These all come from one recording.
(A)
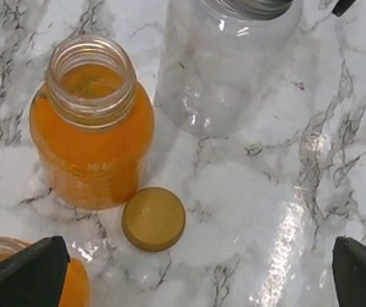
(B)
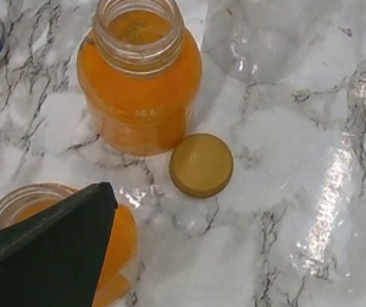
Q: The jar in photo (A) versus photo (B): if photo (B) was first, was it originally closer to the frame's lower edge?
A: no
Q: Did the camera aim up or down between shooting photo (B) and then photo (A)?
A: up
